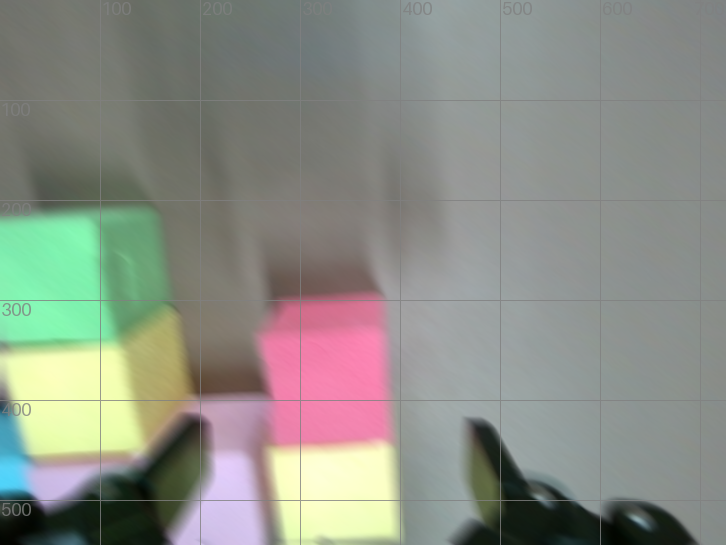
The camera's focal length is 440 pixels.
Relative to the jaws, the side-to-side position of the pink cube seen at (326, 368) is 0.3 in left.
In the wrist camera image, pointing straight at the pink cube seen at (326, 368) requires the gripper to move up.
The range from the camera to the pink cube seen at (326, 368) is 7.5 in.
